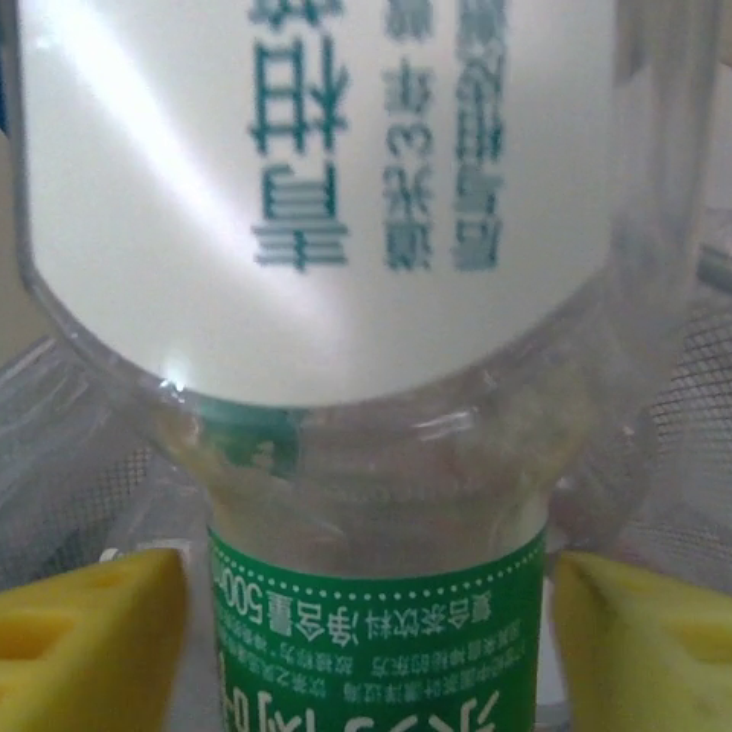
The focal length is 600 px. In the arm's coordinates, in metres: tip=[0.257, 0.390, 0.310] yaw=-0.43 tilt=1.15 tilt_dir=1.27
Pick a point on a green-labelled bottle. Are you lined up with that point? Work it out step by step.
Green-labelled bottle: at (374, 642)
Where the gripper would land if lowered vertically: (371, 580)
Gap right in the picture ≈ 0.005 m
Gap up in the picture ≈ -0.013 m
Picture right, in the arm's axes = (cos(yaw), sin(yaw)) = (cos(-0.43), sin(-0.43)) = (0.909, -0.417)
Picture up, in the arm's axes = (-sin(yaw), cos(yaw)) = (0.417, 0.909)
Move = gap right × picture right + gap up × picture up = 0.005 × (0.909, -0.417) + (-0.013) × (0.417, 0.909) = (-0.001, -0.014) m
Goal = tip + move = (0.257, 0.390) + (-0.001, -0.014) = (0.256, 0.376) m
Distance to move = √((-0.001)² + (-0.014)²) = 0.014 m
Lined up (within 0.02 m)? 0.014 < 0.02, so yes
